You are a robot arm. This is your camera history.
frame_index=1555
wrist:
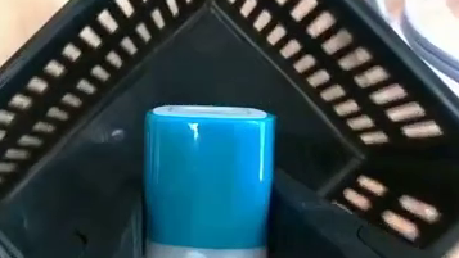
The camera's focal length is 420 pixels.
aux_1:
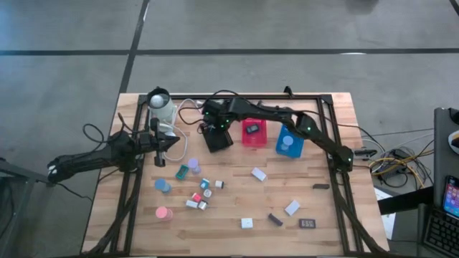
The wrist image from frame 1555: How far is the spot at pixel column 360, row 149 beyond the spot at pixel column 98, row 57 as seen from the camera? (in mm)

32 mm

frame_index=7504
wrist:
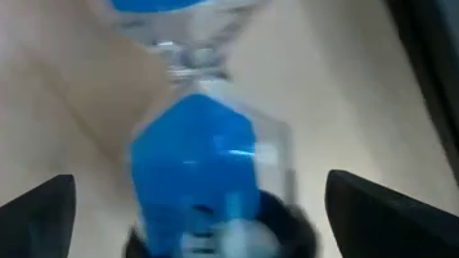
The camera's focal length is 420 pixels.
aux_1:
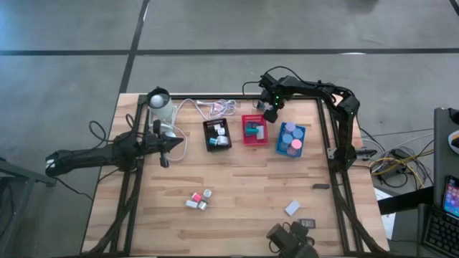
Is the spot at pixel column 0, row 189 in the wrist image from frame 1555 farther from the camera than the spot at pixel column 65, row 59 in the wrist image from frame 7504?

yes

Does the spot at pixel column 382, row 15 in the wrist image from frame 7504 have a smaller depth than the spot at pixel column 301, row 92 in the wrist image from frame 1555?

yes

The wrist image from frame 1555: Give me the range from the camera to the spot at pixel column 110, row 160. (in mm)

154 mm

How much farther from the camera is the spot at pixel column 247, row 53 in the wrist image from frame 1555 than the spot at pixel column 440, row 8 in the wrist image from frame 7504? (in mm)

42 mm

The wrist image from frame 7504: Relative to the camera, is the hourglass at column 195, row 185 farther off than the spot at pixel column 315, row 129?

no

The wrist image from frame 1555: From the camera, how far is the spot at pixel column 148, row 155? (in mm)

90 mm

